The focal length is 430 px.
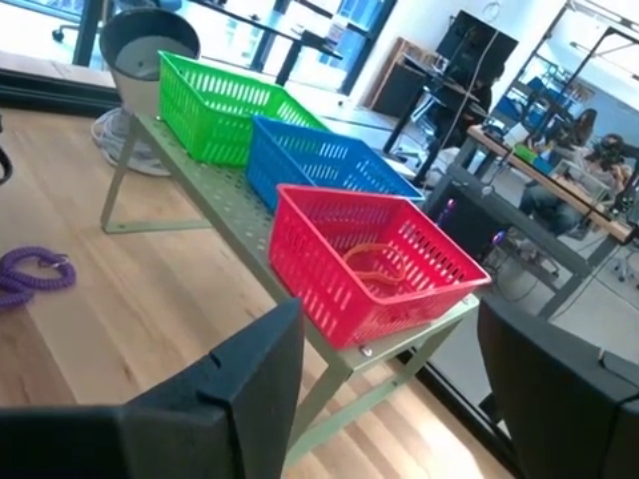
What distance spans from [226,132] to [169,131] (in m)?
0.072

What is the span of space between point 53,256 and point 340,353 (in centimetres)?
29.7

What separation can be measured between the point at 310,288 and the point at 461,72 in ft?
11.516

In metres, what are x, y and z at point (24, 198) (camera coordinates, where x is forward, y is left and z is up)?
(0.467, 0.301, 0.042)

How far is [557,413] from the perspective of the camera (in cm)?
6.9

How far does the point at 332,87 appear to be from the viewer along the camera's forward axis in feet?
15.124

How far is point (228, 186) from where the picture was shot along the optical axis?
1.265ft

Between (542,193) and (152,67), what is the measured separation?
3057 mm

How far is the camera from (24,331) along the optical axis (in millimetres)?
351

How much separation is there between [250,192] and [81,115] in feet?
1.335

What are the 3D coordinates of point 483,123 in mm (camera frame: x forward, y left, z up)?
(3200, -1269, 898)

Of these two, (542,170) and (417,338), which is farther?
(542,170)

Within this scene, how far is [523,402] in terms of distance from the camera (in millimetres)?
80

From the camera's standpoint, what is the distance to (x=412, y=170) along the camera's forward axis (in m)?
3.495

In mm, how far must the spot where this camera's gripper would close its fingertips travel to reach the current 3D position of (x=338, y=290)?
151

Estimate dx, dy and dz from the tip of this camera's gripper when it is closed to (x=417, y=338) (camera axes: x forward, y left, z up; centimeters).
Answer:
(22.2, -5.6, -5.9)

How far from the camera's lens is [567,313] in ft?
10.046

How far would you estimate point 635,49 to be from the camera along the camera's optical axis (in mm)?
3215

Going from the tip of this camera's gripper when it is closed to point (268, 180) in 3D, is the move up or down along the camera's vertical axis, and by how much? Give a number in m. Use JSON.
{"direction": "up", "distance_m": 0.069}

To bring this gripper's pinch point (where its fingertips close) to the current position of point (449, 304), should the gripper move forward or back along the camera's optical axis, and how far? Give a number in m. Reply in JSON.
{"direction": "forward", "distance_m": 0.216}

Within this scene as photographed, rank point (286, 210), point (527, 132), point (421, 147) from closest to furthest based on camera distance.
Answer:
1. point (286, 210)
2. point (527, 132)
3. point (421, 147)

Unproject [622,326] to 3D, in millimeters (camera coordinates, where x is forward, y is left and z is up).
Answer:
(3326, -2515, -726)

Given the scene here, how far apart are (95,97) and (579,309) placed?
360.8 centimetres

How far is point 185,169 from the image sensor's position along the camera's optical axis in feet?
1.249

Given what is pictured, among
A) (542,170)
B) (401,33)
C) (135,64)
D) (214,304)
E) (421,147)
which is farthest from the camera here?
(401,33)

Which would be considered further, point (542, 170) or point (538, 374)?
point (542, 170)
